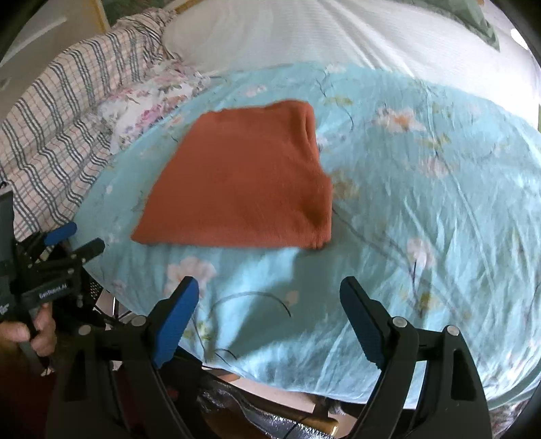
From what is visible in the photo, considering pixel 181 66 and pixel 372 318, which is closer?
pixel 372 318

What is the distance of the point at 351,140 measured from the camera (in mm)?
308

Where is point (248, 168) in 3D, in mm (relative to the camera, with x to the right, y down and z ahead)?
(-27, -61, 248)

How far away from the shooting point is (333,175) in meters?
0.261

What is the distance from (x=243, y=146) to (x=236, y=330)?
230 millimetres

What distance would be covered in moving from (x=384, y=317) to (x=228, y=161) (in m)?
0.248

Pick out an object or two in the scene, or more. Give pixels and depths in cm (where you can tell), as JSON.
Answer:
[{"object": "plaid blanket", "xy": [56, 111]}, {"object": "floral pillow", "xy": [148, 101], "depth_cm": 54.0}, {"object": "white striped cover", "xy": [339, 36]}]

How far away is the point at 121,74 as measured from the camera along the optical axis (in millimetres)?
479

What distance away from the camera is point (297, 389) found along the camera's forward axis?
139 mm

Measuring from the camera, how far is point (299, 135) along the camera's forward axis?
0.890 feet

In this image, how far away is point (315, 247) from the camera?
195 millimetres

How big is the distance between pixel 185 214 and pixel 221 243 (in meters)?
0.054

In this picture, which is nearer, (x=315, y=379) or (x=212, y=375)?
(x=315, y=379)

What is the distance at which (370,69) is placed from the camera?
433 millimetres

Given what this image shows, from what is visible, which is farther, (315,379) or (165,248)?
(165,248)

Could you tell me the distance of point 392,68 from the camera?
0.404m

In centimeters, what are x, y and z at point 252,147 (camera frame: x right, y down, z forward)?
(-2.3, -9.7, 27.4)

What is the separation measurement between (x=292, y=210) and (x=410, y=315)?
141 millimetres
